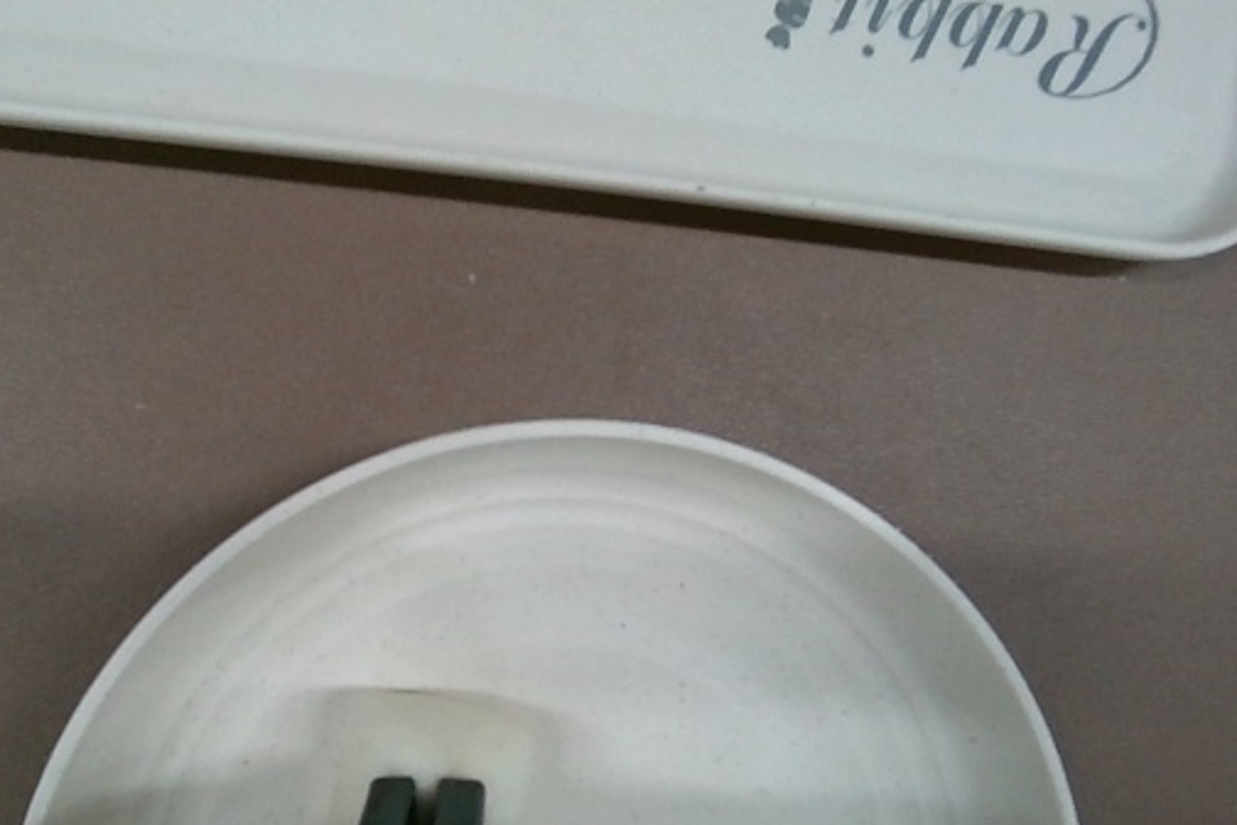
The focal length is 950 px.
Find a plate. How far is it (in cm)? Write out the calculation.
Position in the image: (730, 710)
Edge pixels: (109, 665), (1065, 791)
Apparent size = sqrt((1065 - 109)^2 + (791 - 665)^2) = 964 px
Actual size: about 17.3 cm
Depth = focal length * actual size / apparent size = 950 * 17.3 / 964 = 17.0 cm
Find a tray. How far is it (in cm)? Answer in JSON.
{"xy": [1029, 79], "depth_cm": 19.8}
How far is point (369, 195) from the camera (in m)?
0.187
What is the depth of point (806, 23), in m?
0.193
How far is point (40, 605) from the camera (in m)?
0.182
